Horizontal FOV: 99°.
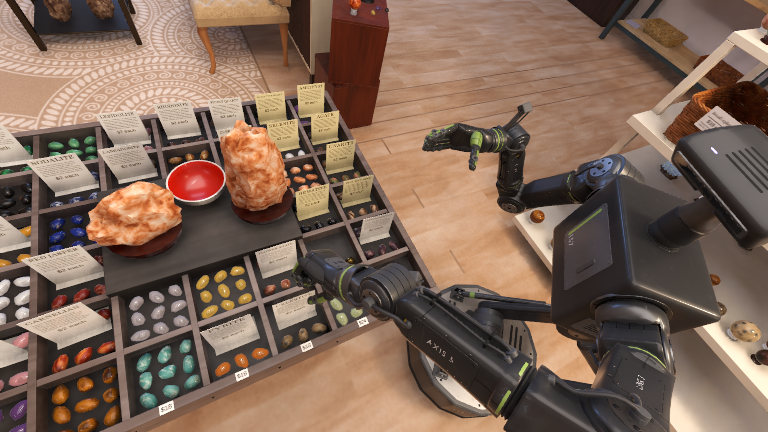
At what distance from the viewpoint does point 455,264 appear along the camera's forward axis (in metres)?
1.831

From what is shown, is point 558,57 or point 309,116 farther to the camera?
point 558,57

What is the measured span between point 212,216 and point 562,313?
81.8 centimetres

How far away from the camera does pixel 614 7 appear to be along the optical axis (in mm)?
3876

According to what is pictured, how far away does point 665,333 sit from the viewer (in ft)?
1.825

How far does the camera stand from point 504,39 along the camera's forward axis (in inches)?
133.54

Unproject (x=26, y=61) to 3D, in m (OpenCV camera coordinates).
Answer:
(-2.188, -0.945, 2.023)

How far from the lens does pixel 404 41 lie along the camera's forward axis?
9.837 ft

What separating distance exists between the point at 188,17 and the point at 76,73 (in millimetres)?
927

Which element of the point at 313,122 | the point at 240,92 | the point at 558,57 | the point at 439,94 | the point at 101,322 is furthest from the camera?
the point at 558,57

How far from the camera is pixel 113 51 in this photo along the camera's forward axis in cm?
221.3

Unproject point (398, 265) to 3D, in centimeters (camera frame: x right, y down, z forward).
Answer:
(2.1, 7.1, 47.3)

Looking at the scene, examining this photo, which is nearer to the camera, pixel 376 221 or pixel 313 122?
pixel 376 221

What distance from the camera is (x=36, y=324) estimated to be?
0.559 meters

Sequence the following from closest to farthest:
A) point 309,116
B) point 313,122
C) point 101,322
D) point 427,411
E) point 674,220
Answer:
point 674,220, point 101,322, point 313,122, point 309,116, point 427,411

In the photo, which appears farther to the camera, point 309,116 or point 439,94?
point 439,94

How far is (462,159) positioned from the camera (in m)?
2.300

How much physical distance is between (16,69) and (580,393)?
3088mm

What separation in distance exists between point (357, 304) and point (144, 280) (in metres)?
0.498

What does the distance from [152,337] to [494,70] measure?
3.200 meters

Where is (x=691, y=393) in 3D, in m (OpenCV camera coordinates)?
(1.417, 0.818, 1.523)

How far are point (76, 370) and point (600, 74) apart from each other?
14.056 ft

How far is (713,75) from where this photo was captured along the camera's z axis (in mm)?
3232
